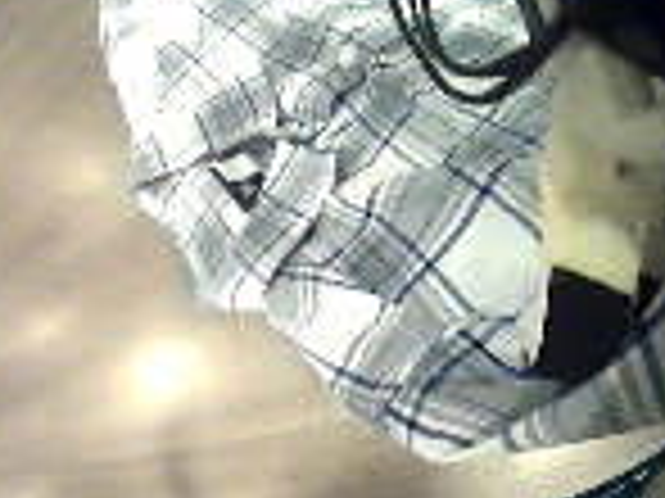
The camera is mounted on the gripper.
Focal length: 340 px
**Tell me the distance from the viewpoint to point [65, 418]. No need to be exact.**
8 inches

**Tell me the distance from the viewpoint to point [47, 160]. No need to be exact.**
9 inches

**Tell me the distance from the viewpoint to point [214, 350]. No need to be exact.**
8 inches

